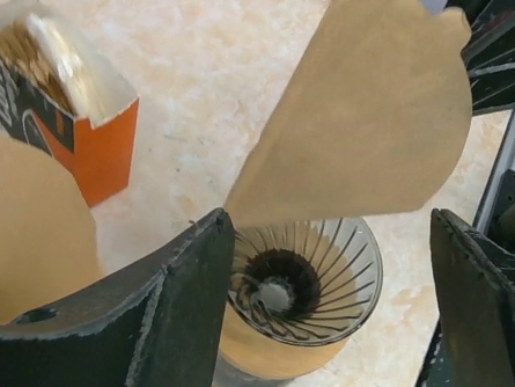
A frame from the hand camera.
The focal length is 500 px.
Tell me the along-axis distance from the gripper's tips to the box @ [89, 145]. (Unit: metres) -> 0.169
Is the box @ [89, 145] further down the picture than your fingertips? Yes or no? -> no
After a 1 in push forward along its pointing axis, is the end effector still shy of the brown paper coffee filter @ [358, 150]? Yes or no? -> yes
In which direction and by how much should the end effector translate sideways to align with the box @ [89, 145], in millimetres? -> left by 184
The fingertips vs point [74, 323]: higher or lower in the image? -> higher
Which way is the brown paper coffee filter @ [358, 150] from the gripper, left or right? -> right
